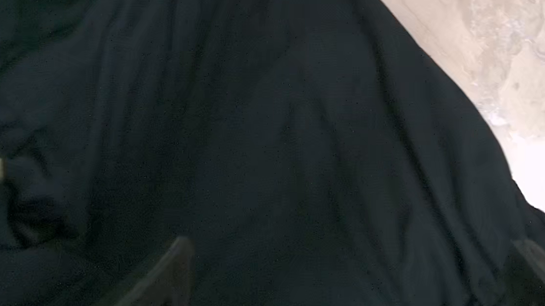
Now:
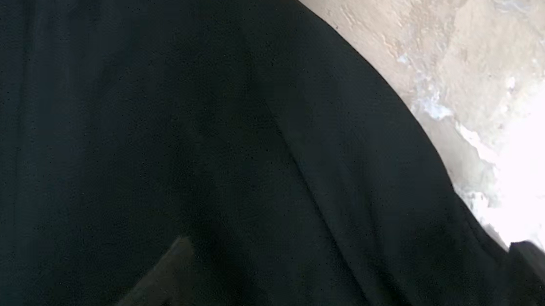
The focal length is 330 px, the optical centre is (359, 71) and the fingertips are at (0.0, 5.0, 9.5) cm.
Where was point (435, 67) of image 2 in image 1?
[497, 91]
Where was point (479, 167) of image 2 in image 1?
[523, 160]
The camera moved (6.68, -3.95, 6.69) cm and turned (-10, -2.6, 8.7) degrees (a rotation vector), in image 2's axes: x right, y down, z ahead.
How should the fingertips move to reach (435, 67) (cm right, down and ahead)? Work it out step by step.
Same point in image 1: (497, 91)
Lens distortion: small
Corrected for the turn = (497, 91) rotated by (10, 2.6, -8.7) degrees = (514, 10)
Disparity in x = 514 - 435 = 79 px
Pixels from centre = 514 - 359 = 155 px
Depth = (focal length * move right - pixels from centre * move ahead) / disparity = (330 * 6.68 - 155 * 6.69) / 79 = (2204.4 - 1036.95) / 79 = 1167.45 / 79 = 14.8 cm
Right of the camera = (x - centre x) * depth / focal length = (435 - 359) * 14.8 / 330 = 3.4 cm
Down from the camera = (y - centre y) * depth / focal length = (67 - 71) * 14.8 / 330 = -0.2 cm
From the fingertips = (right, down, depth) - fingertips = (3.4, -0.2, 14.8) - (0.0, 5.0, 9.5) = (3.4, -5.2, 5.3) cm
Would closing now pinch that exact spot? no
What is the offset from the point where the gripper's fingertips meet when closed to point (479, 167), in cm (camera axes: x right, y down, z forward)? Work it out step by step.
Same point in image 1: (523, 160)
Lens distortion: small
Corrected for the turn = (523, 160) rotated by (10, 2.6, -8.7) degrees = (545, 75)
Disparity in y = 75 - 167 = -92 px
Pixels from centre = 75 - 71 = 4 px
Depth = (focal length * move down - pixels from centre * move ahead) / disparity = (330 * (-3.95) - 4 * 6.69) / (-92) = (-1303.5 - 26.76) / (-92) = -1330.26 / (-92) = 14.5 cm
Right of the camera ≈ 5.3 cm
Down from the camera ≈ 3.9 cm
From the fingertips = (right, down, depth) - fingertips = (5.3, 3.9, 14.5) - (0.0, 5.0, 9.5) = (5.3, -1.1, 5.0) cm
Would closing now pinch that exact spot? no
